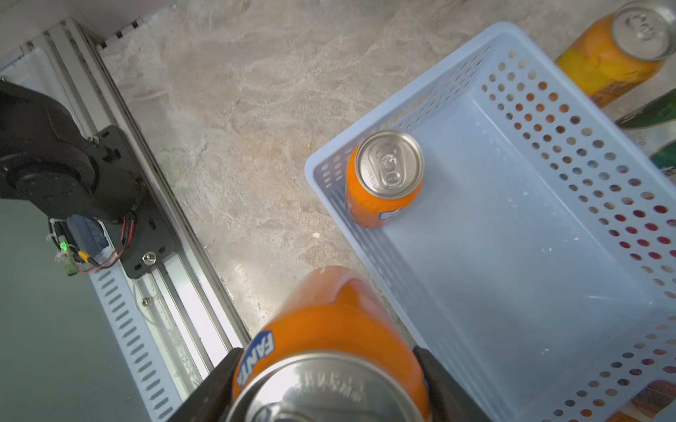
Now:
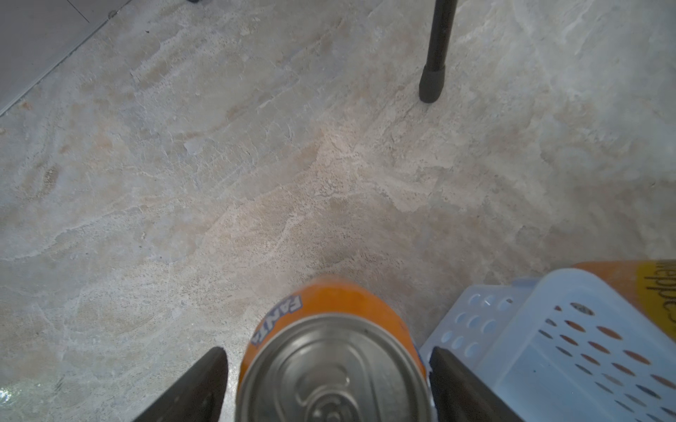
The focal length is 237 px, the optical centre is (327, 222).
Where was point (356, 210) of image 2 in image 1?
[413, 51]
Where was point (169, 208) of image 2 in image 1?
[311, 33]
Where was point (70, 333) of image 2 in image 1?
[251, 82]
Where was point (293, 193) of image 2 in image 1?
[380, 37]
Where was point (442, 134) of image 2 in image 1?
[474, 20]
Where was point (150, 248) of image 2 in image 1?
[298, 50]
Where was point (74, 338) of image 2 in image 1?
[253, 84]
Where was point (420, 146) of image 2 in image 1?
[459, 25]
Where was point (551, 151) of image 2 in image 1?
[540, 39]
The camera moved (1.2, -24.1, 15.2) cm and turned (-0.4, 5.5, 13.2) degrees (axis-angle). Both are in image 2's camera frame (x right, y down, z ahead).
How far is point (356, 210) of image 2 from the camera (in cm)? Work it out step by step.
Match in image 1: (413, 51)
Lens distortion: small, but non-square pixels can throw off triangulation
Depth by eye ≈ 19.5 cm
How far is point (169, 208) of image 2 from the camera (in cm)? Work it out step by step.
Match in image 1: (311, 33)
Lens distortion: small, but non-square pixels can throw off triangulation
Depth by eye ≈ 19.8 cm
